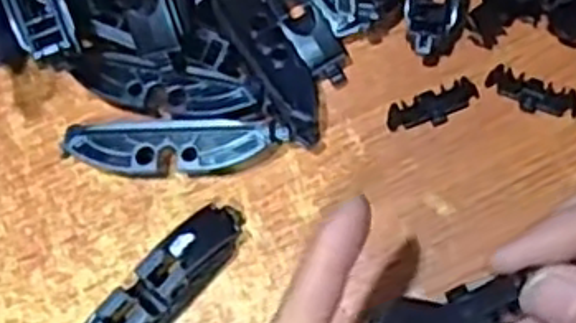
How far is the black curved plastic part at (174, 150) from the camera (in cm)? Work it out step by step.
Edge pixels: (62, 139), (289, 139)
Actual span: about 8.3 cm
Span in pixels = 289 - 62 = 227 px
Focal length: about 920 px
Distance from the camera = focal length * actual span / span in pixels = 920 * 8.3 / 227 = 33.6 cm
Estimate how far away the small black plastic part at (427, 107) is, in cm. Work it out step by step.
Edge pixels: (386, 125), (478, 90)
Actual span: about 3.7 cm
Span in pixels = sqrt((478 - 386)^2 + (125 - 90)^2) = 98 px
Distance from the camera = focal length * actual span / span in pixels = 920 * 3.7 / 98 = 34.7 cm
